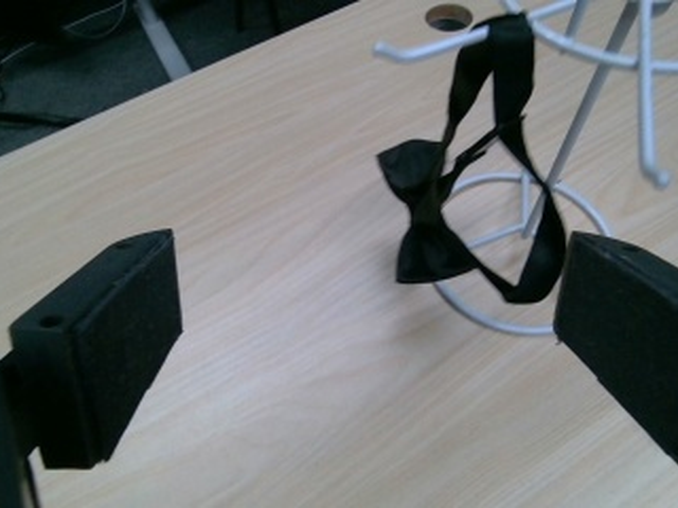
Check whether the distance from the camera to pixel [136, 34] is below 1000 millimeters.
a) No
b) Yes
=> a)
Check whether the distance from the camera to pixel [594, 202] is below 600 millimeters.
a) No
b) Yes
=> b)
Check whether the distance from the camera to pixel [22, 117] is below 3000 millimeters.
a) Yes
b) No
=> a)
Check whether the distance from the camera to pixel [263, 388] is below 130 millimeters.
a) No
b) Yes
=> a)
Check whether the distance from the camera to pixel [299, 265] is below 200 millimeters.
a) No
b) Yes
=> a)
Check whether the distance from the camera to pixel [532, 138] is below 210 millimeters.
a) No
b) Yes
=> a)
